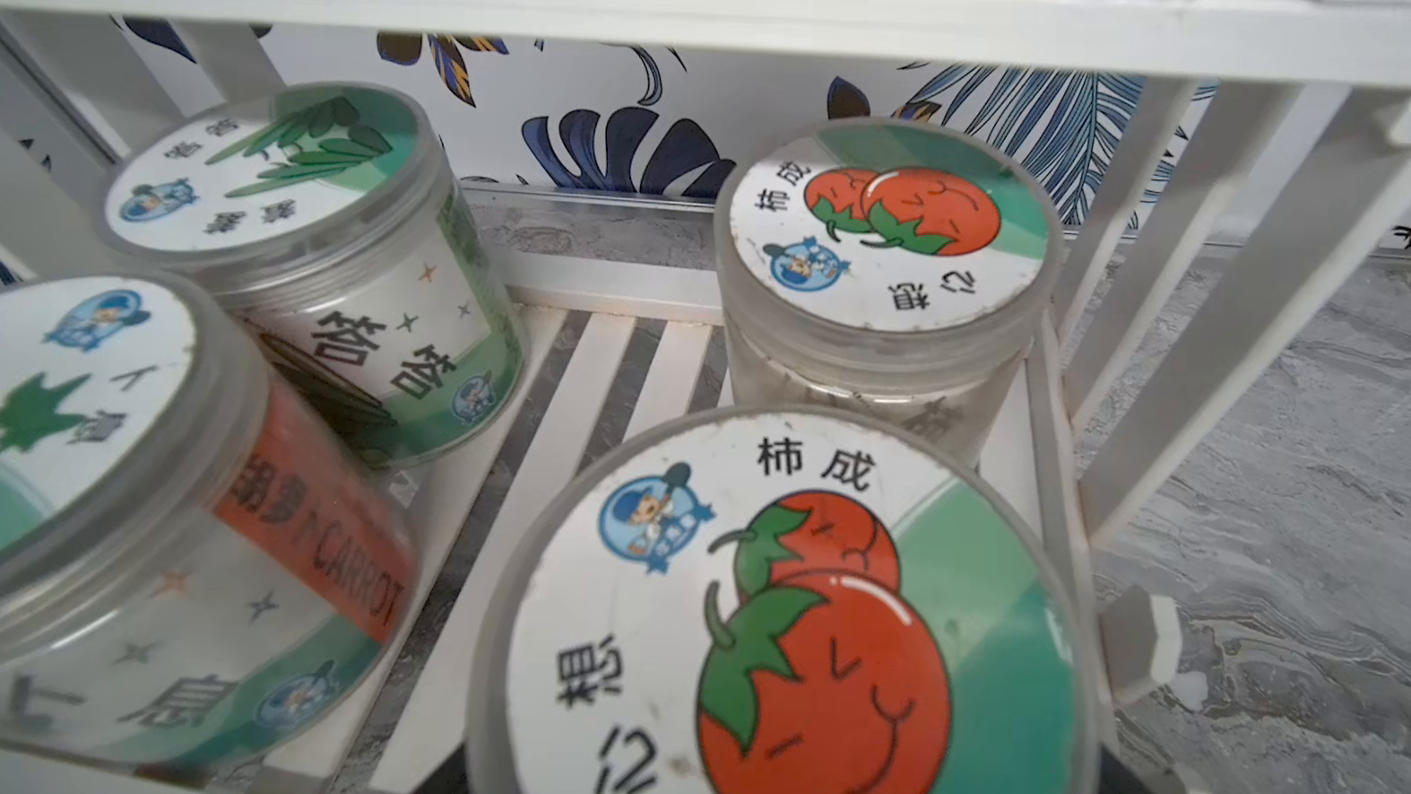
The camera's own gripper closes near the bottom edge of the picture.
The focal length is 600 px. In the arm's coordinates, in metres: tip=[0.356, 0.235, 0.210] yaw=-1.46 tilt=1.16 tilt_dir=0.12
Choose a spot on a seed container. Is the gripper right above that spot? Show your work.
Seed container: at (792, 693)
Spot straight below the gripper: (789, 753)
Error right in the picture ≈ 0.001 m
Error up in the picture ≈ -0.003 m
Picture right, in the arm's axes = (cos(yaw), sin(yaw)) = (cos(-1.46), sin(-1.46)) = (0.111, -0.994)
Picture up, in the arm's axes = (-sin(yaw), cos(yaw)) = (0.994, 0.111)
Move = error right × picture right + error up × picture up = 0.001 × (0.111, -0.994) + (-0.003) × (0.994, 0.111) = (-0.003, -0.001) m
Goal = tip + move = (0.356, 0.235) + (-0.003, -0.001) = (0.353, 0.234) m
Distance to move = √((-0.003)² + (-0.001)²) = 0.003 m
Lined up (within 0.02 m)? 0.003 < 0.02, so yes
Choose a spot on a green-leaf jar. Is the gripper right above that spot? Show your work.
Green-leaf jar: at (316, 257)
Spot straight below the gripper: (789, 753)
Error right in the picture ≈ -0.119 m
Error up in the picture ≈ 0.100 m
Picture right, in the arm's axes = (cos(yaw), sin(yaw)) = (cos(-1.46), sin(-1.46)) = (0.111, -0.994)
Picture up, in the arm's axes = (-sin(yaw), cos(yaw)) = (0.994, 0.111)
Move = error right × picture right + error up × picture up = -0.119 × (0.111, -0.994) + 0.100 × (0.994, 0.111) = (0.086, 0.129) m
Goal = tip + move = (0.356, 0.235) + (0.086, 0.129) = (0.442, 0.364) m
Distance to move = √(0.086² + 0.129²) = 0.155 m
Lined up (within 0.02 m)? 0.155 ≥ 0.02, so no
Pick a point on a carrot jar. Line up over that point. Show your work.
Carrot jar: at (137, 536)
Spot straight below the gripper: (789, 753)
Error right in the picture ≈ -0.119 m
Error up in the picture ≈ 0.030 m
Picture right, in the arm's axes = (cos(yaw), sin(yaw)) = (cos(-1.46), sin(-1.46)) = (0.111, -0.994)
Picture up, in the arm's axes = (-sin(yaw), cos(yaw)) = (0.994, 0.111)
Move = error right × picture right + error up × picture up = -0.119 × (0.111, -0.994) + 0.030 × (0.994, 0.111) = (0.017, 0.122) m
Goal = tip + move = (0.356, 0.235) + (0.017, 0.122) = (0.373, 0.357) m
Distance to move = √(0.017² + 0.122²) = 0.123 m
Already lined up (within 0.02 m)? 0.123 ≥ 0.02, so no
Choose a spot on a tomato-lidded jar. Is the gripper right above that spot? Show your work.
Tomato-lidded jar: at (881, 257)
Spot straight below the gripper: (789, 753)
Error right in the picture ≈ 0.020 m
Error up in the picture ≈ 0.087 m
Picture right, in the arm's axes = (cos(yaw), sin(yaw)) = (cos(-1.46), sin(-1.46)) = (0.111, -0.994)
Picture up, in the arm's axes = (-sin(yaw), cos(yaw)) = (0.994, 0.111)
Move = error right × picture right + error up × picture up = 0.020 × (0.111, -0.994) + 0.087 × (0.994, 0.111) = (0.089, -0.010) m
Goal = tip + move = (0.356, 0.235) + (0.089, -0.010) = (0.445, 0.225) m
Distance to move = √(0.089² + (-0.010)²) = 0.090 m
Lined up (within 0.02 m)? 0.090 ≥ 0.02, so no
